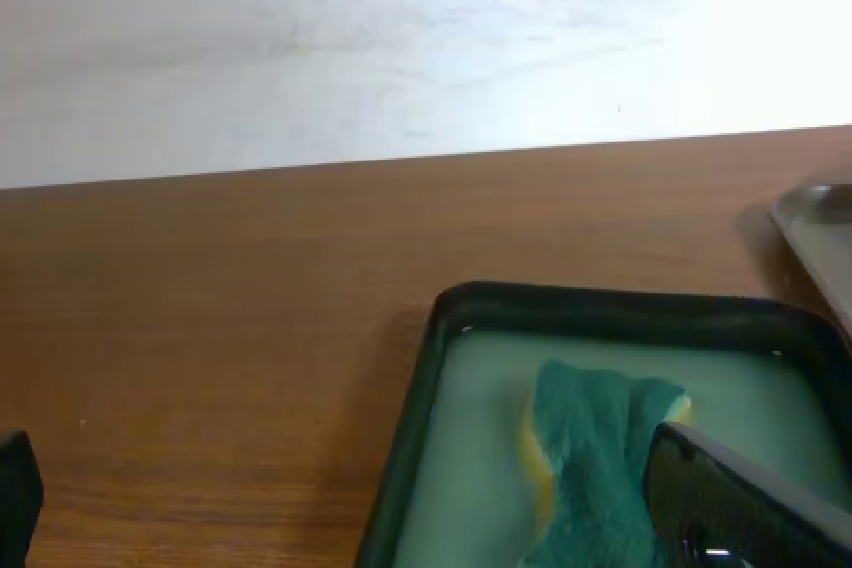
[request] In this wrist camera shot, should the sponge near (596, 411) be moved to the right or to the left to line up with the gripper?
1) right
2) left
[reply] 2
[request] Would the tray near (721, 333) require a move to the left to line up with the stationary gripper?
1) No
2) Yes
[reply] 2
